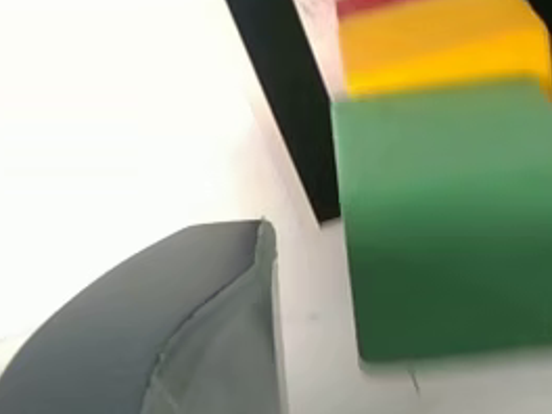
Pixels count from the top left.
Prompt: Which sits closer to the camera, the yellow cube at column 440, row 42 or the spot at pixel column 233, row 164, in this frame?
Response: the yellow cube at column 440, row 42

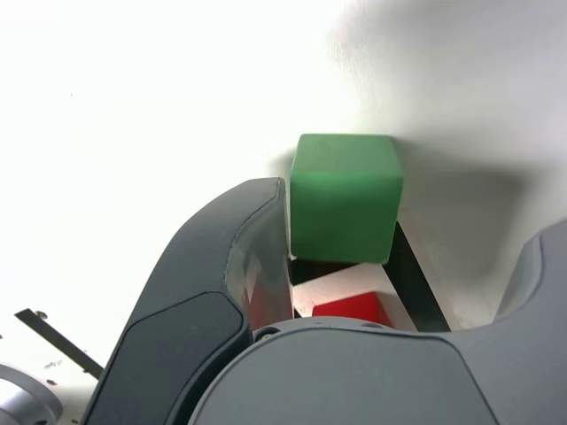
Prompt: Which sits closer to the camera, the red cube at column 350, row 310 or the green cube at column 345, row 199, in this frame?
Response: the green cube

